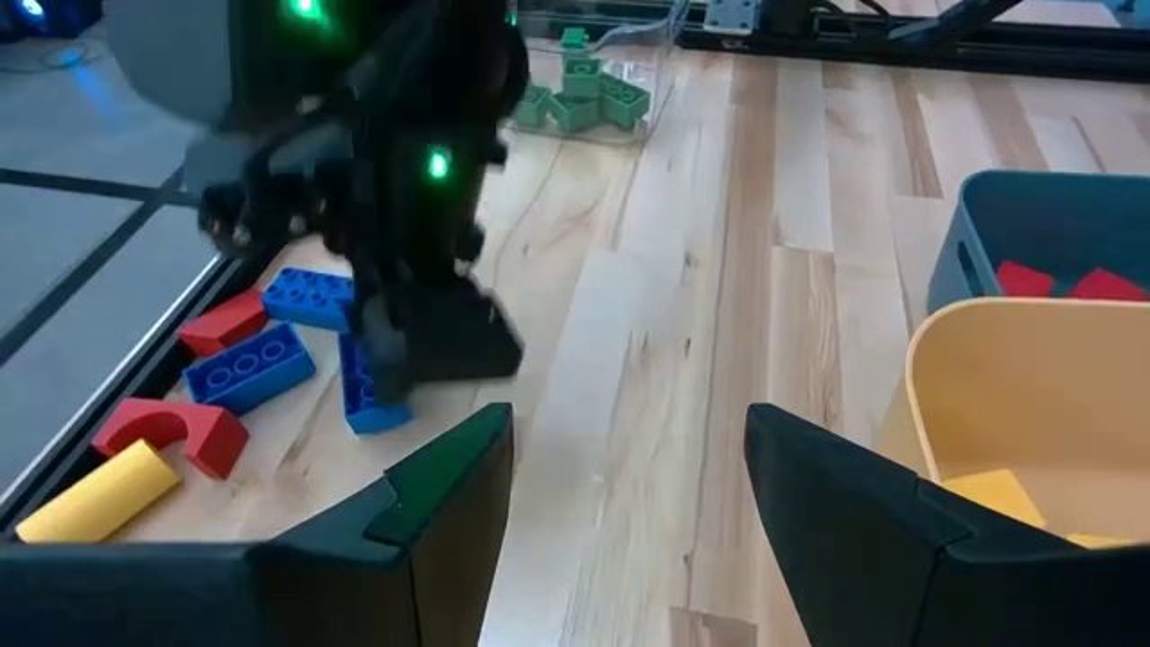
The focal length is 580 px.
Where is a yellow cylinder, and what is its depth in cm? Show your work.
Pixel: (130, 482)
Endpoints: (79, 480), (115, 529)
Size in the image = sqrt((115 - 79)^2 + (529 - 480)^2) = 61 px
Physical size ≈ 3.0 cm
Depth = focal length * physical size / size in the image = 580 * 3.0 / 61 = 28.5 cm
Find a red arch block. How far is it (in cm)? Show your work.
Pixel: (157, 421)
Endpoints: (109, 420), (241, 447)
Size in the image = sqrt((241 - 109)^2 + (447 - 420)^2) = 135 px
Physical size ≈ 6.8 cm
Depth = focal length * physical size / size in the image = 580 * 6.8 / 135 = 29.2 cm
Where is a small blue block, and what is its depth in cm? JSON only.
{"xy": [265, 365], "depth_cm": 35.0}
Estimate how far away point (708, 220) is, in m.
0.44
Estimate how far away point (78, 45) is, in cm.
253.5
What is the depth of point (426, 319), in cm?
20.2
